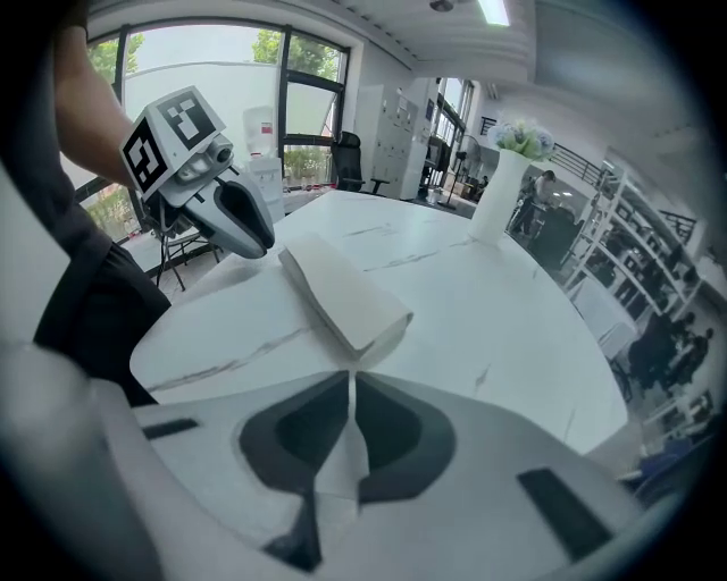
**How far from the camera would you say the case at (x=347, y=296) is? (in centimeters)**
15.3 cm.

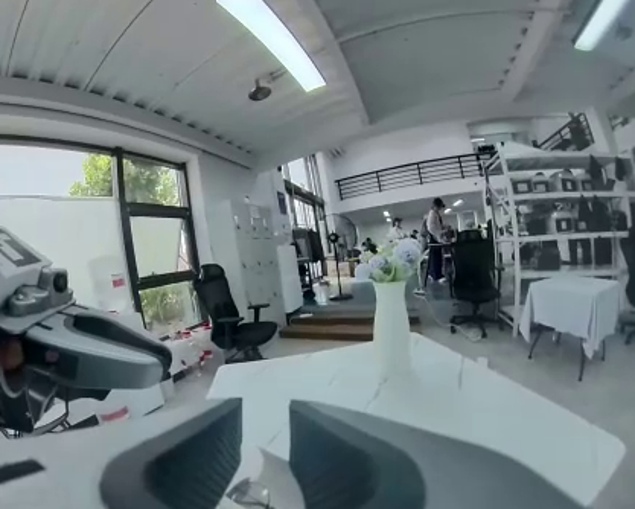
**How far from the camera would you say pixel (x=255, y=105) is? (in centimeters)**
247.3 cm.

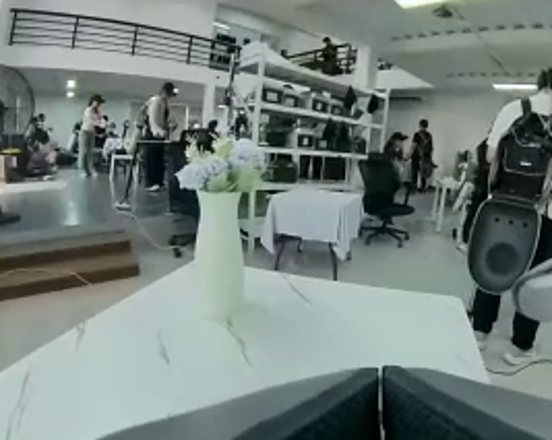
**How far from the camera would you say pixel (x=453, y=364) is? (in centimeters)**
41.9 cm.

